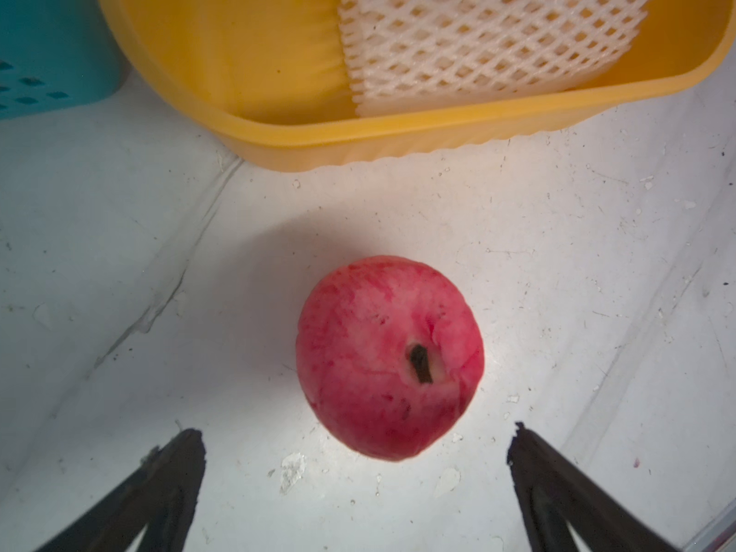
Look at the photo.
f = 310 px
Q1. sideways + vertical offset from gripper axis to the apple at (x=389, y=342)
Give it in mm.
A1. It's 9mm right and 24mm up in the gripper's frame.

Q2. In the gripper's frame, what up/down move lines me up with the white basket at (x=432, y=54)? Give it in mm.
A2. Shift 105mm up.

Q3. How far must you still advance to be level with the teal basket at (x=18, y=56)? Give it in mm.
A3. It's 49mm.

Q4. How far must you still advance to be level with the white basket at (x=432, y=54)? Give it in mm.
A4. It's 90mm.

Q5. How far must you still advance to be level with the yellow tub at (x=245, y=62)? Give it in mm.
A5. It's 115mm.

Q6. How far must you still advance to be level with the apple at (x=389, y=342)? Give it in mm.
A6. It's 17mm.

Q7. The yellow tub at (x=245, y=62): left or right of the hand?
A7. I'm going with left.

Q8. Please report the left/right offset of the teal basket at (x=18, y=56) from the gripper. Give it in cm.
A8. 10.4cm left, approximately.

